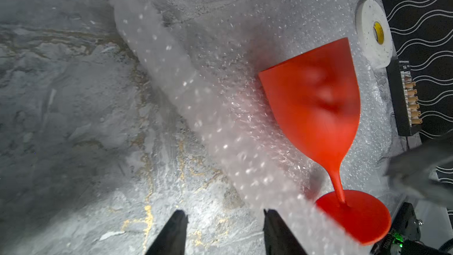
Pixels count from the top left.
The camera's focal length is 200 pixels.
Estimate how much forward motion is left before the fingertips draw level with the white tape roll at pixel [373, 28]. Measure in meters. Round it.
0.34
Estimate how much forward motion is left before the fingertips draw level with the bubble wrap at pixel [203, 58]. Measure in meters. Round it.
0.12
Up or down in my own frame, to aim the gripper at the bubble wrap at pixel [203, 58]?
up
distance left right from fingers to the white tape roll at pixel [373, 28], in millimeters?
right 277
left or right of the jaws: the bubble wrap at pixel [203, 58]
left
